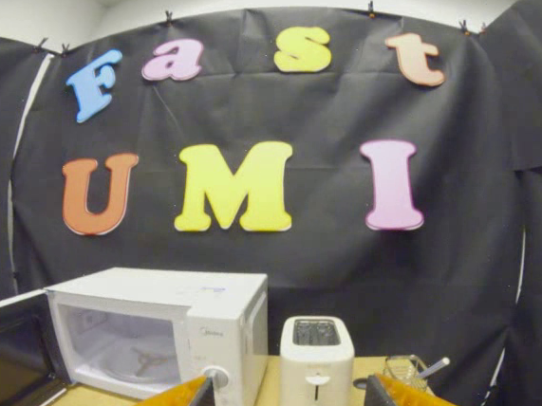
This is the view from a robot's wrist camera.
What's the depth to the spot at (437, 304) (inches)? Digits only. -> 32.2
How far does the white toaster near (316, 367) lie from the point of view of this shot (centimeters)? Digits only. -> 41.9
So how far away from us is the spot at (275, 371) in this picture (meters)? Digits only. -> 0.625
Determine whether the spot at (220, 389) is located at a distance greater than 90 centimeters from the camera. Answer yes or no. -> no
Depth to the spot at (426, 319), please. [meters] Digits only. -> 0.816
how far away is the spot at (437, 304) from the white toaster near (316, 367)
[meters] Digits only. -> 0.613
